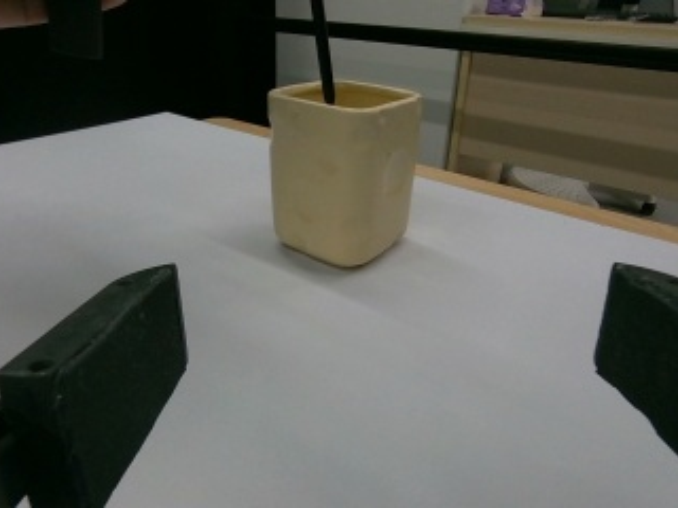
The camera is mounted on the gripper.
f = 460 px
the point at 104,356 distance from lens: 69 mm
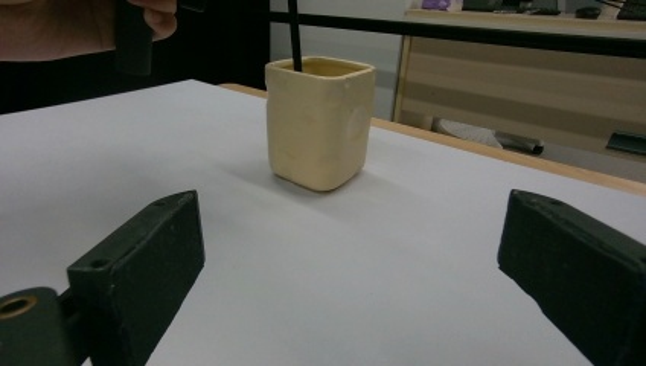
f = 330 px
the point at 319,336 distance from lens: 184 mm
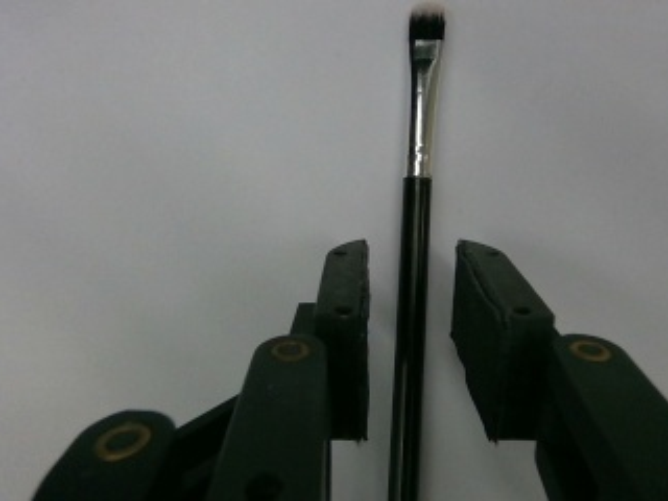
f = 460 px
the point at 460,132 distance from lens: 123 mm
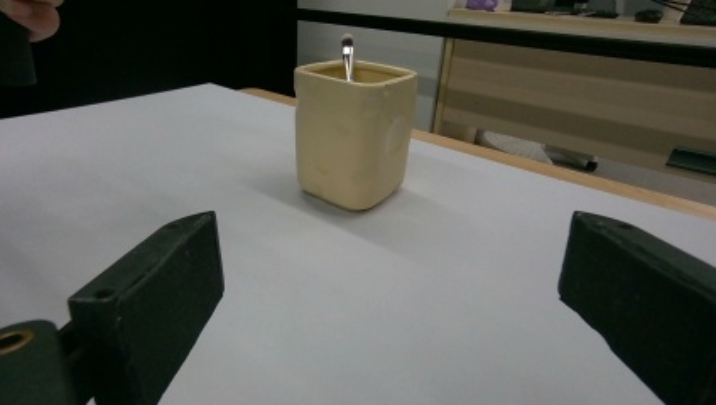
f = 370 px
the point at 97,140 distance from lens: 424 mm
